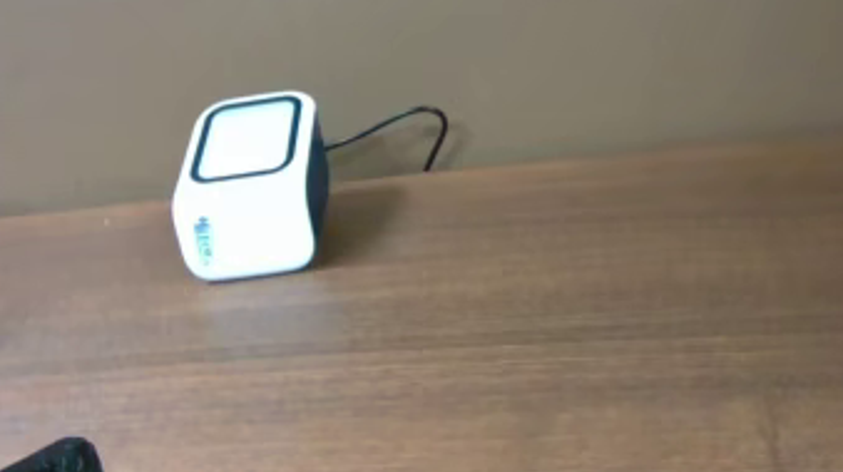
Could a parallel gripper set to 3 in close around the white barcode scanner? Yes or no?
No.

